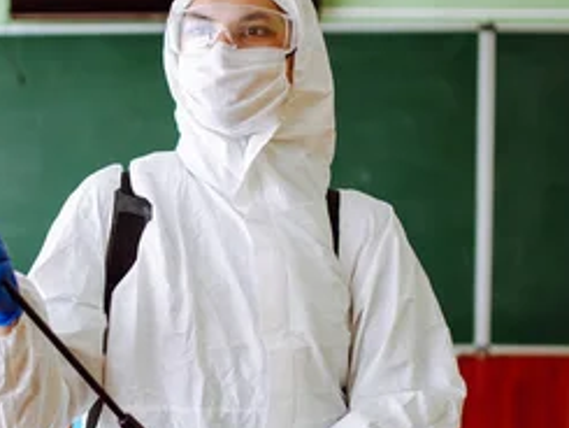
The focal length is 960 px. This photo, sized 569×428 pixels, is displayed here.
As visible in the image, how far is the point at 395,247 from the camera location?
1.35 m

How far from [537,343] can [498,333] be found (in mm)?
117

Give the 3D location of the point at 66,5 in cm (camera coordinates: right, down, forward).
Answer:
(-63, -59, 275)

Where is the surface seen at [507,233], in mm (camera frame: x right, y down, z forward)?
(639, 60, 2868)

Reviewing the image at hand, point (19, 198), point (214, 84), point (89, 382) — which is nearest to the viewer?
point (89, 382)

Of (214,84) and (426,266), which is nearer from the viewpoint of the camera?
(214,84)

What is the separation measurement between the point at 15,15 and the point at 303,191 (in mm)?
1709

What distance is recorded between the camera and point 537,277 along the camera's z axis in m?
2.87

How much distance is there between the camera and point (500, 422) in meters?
2.85

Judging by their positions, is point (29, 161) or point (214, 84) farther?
point (29, 161)

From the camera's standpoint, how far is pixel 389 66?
285cm

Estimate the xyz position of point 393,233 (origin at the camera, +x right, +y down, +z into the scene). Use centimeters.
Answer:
(15, 3, 137)

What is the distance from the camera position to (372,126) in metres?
2.85

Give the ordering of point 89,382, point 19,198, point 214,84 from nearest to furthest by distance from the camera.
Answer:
point 89,382 → point 214,84 → point 19,198

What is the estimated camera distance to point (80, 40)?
2.80m

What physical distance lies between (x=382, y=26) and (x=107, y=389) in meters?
1.87

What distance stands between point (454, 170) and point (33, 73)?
126cm

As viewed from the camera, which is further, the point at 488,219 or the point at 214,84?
the point at 488,219

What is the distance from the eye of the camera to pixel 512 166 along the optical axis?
287 cm

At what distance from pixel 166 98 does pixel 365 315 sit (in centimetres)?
165

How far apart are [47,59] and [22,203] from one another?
429 millimetres

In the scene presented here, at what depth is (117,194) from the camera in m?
1.29

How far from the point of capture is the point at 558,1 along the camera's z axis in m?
2.90
